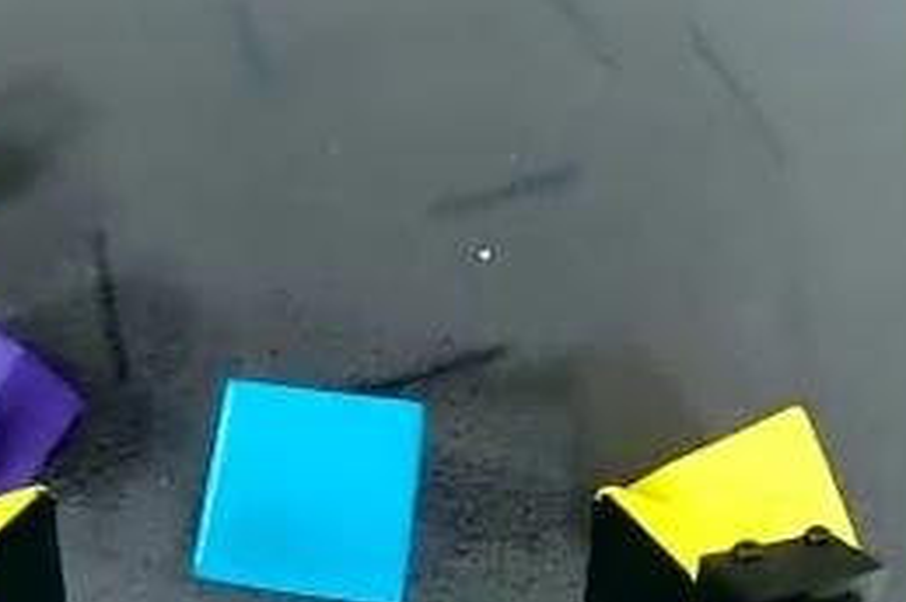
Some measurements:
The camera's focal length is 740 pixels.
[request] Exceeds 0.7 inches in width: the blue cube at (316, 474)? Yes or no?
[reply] yes
